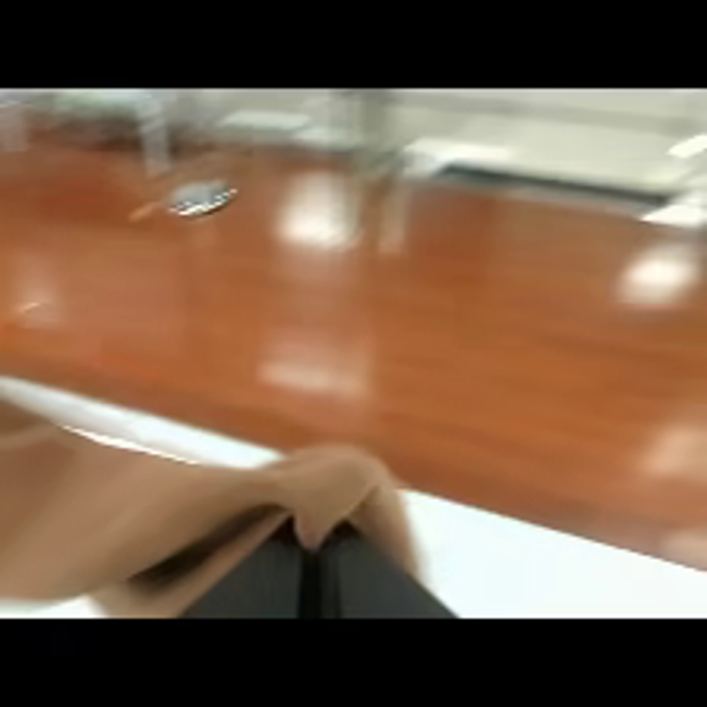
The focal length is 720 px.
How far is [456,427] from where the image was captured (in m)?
0.557

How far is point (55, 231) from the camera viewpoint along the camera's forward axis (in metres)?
0.807

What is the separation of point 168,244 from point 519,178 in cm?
40.5

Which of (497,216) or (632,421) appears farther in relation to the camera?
(497,216)

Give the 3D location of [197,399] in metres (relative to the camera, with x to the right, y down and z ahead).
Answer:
(-0.091, 0.005, 0.597)

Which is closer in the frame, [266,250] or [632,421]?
[632,421]

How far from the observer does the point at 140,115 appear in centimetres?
100.8

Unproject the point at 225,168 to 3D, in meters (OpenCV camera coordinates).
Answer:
(-0.100, -0.277, 0.893)

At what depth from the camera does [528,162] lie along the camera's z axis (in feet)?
2.759

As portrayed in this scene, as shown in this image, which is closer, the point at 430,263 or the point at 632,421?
the point at 632,421

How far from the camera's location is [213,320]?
67.5cm

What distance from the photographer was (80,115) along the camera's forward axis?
1032 mm

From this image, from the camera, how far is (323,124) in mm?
946

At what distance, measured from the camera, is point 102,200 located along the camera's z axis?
85.2 cm

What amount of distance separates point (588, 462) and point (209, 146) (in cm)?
64.6

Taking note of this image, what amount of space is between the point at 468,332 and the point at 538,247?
6.21 inches

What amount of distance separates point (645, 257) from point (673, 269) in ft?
0.098

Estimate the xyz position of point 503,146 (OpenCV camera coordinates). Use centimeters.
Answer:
(22.9, -28.8, 84.6)

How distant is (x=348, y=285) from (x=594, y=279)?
0.233m

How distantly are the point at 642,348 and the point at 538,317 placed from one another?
3.54 inches

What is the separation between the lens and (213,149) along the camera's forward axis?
931mm
